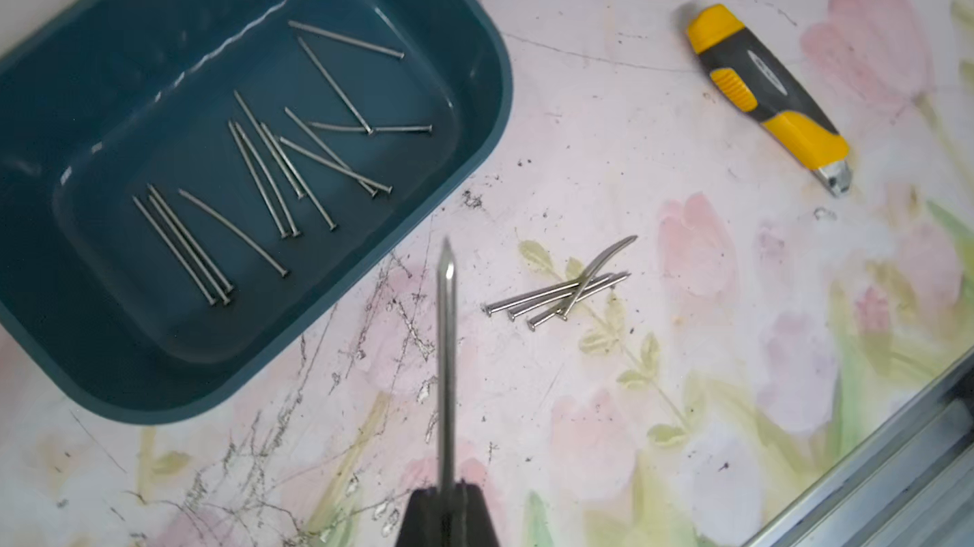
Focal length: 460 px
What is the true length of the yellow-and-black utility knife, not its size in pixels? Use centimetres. close to 15 cm
